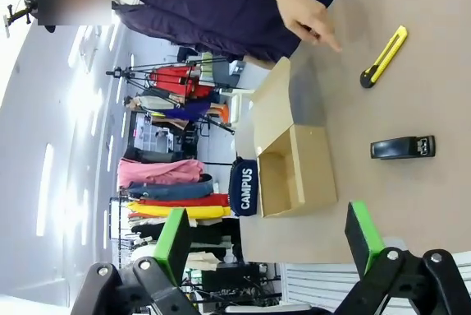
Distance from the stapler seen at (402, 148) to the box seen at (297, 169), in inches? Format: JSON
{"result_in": 10.4}
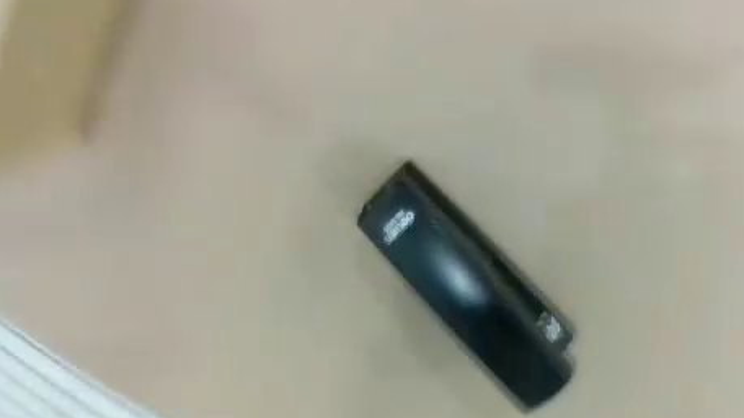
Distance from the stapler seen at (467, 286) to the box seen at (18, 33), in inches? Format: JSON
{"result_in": 8.5}
